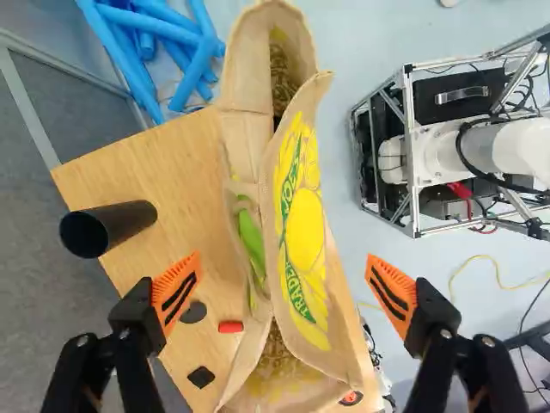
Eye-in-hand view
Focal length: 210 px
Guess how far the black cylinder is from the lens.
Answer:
About 353mm from the camera.
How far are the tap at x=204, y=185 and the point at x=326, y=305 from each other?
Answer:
This photo doesn't show any tap.
